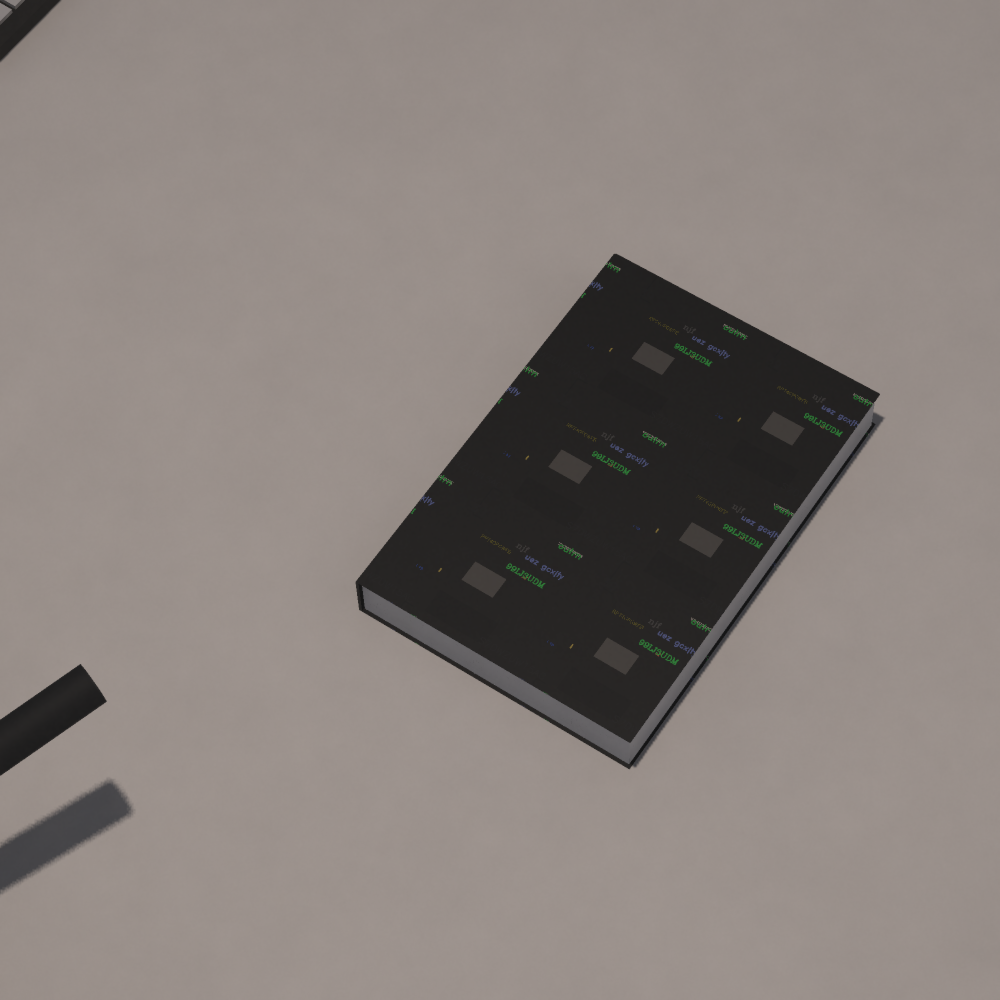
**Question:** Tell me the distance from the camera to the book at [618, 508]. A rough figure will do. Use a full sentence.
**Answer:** Along the camera's viewing axis, the book at [618, 508] is 1.6 metres out.

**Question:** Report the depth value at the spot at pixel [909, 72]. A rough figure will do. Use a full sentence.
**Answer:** The range from the camera to the spot at pixel [909, 72] is 1.8 metres.

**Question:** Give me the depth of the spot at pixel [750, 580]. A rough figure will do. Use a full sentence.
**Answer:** Measured from the camera, the spot at pixel [750, 580] is 1.6 metres away.

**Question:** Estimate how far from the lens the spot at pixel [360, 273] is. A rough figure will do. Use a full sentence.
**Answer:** The distance between the lens and the spot at pixel [360, 273] is 1.7 metres.

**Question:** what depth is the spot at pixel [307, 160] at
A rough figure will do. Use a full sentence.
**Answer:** In camera coordinates, the spot at pixel [307, 160] has a depth of 1.8 metres.

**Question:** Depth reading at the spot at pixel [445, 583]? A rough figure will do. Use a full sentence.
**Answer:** The camera is separated from the spot at pixel [445, 583] by 1.6 metres.

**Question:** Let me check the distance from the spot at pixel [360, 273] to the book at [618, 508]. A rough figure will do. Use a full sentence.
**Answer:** The segment joining the spot at pixel [360, 273] and the book at [618, 508] has a length of 0.2 metres.

